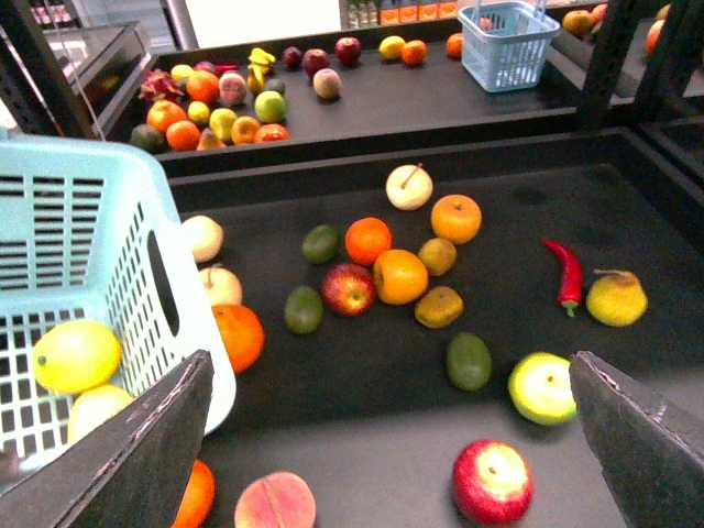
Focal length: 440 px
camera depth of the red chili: 659 millimetres
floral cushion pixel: not in this picture
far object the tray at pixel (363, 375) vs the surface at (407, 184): the surface at (407, 184)
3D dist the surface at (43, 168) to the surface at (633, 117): 1016 millimetres
